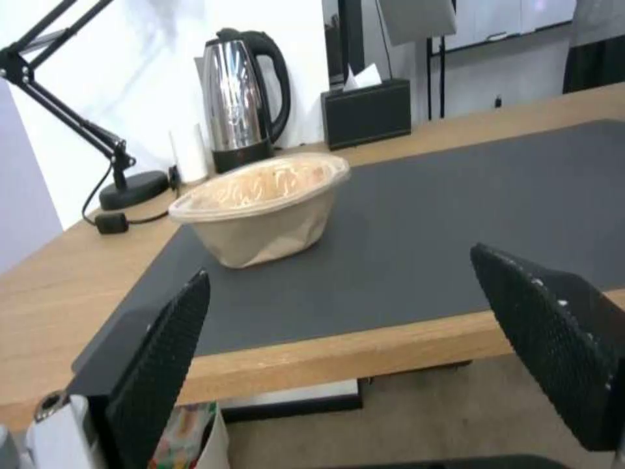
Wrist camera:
<question>From where this photo was taken, how far away is the point at (239, 380)?
[A] 0.248 m
[B] 0.127 m
[C] 0.484 m
[D] 0.065 m</question>
<answer>[A] 0.248 m</answer>
<question>Next: the point at (469, 70) or the point at (208, 137), which is closer to the camera?
[A] the point at (208, 137)
[B] the point at (469, 70)</question>
<answer>[A] the point at (208, 137)</answer>
<question>Find the depth of the point at (435, 410).
[A] 2.992 m
[B] 1.170 m
[C] 1.871 m</question>
<answer>[B] 1.170 m</answer>
<question>What distance separates the point at (387, 417) from the camera?
[A] 0.727 m
[B] 1.902 m
[C] 1.176 m</question>
<answer>[C] 1.176 m</answer>
<question>What depth would a depth sensor at the camera report for the point at (113, 225)?
[A] 1.157 m
[B] 0.266 m
[C] 0.555 m
[D] 2.414 m</question>
<answer>[C] 0.555 m</answer>
<question>What's the camera's distance to the point at (446, 415)?
[A] 2.214 m
[B] 1.146 m</question>
<answer>[B] 1.146 m</answer>
